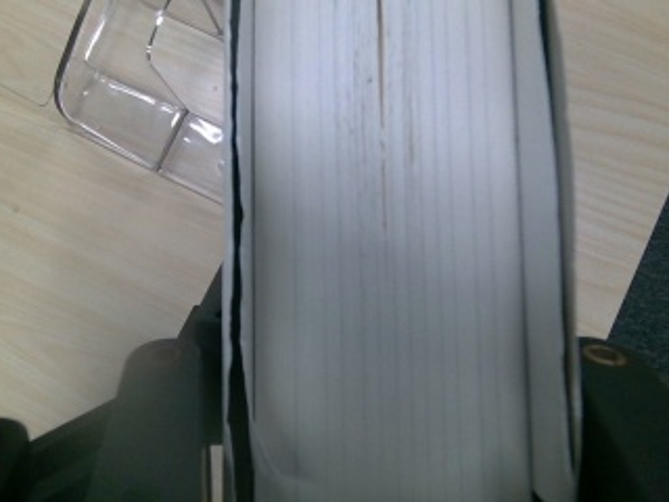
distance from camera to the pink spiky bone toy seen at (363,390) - Pink spiky bone toy not found
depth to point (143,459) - 0.054 metres
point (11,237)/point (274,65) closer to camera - Point (274,65)
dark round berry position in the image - Not visible
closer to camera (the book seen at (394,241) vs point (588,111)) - The book seen at (394,241)
